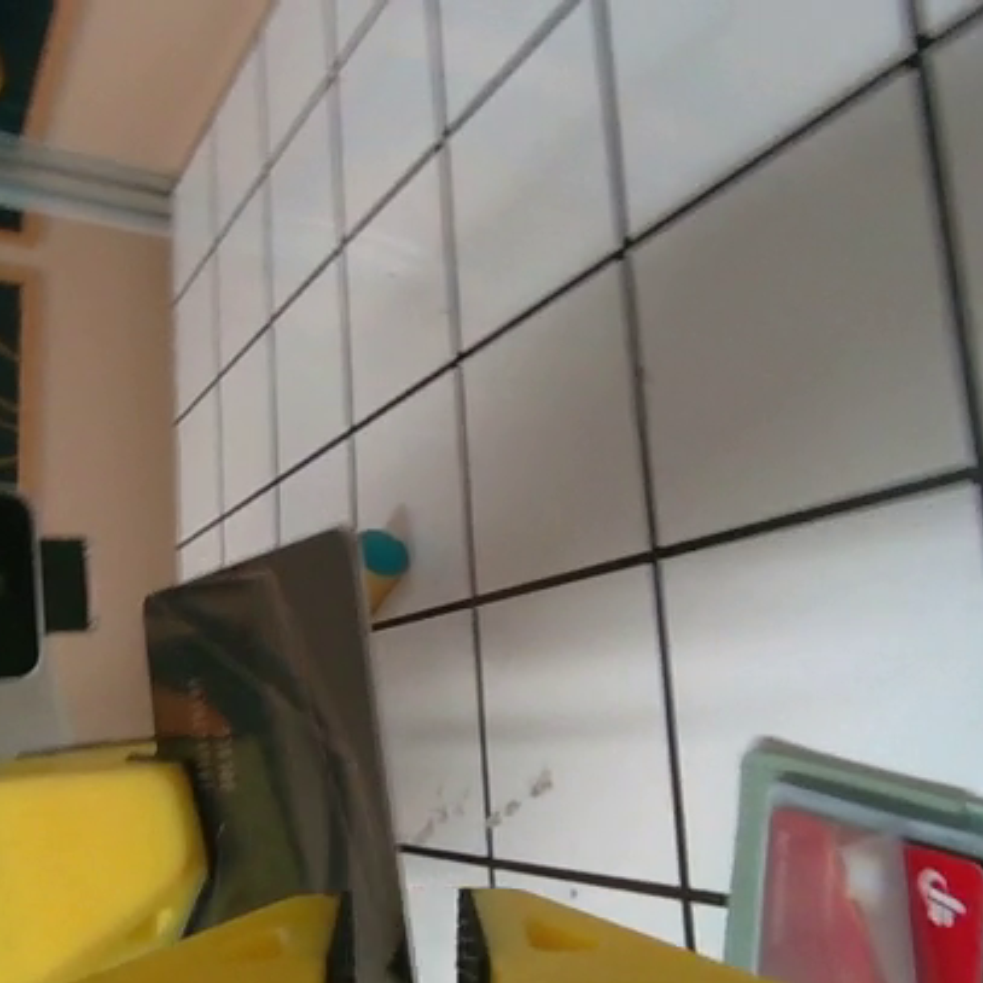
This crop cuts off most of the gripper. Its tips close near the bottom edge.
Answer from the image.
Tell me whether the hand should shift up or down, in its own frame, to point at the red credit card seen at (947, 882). down
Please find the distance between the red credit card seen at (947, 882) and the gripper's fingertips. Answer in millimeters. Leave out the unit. 162
